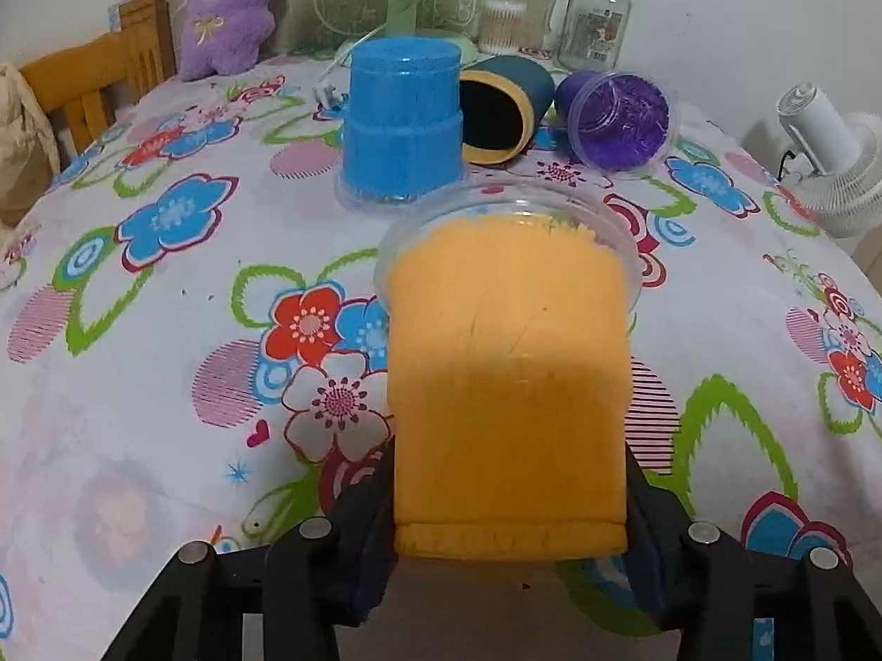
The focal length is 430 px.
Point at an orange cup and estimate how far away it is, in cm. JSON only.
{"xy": [507, 385], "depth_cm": 8.2}
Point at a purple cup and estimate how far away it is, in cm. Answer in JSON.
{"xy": [615, 119], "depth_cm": 28.9}
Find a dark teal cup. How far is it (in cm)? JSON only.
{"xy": [500, 115], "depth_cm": 24.7}
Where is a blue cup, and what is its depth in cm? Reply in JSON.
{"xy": [402, 125], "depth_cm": 17.9}
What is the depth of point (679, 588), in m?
0.065
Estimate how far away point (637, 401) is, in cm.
15.5
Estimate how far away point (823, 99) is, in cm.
47.5
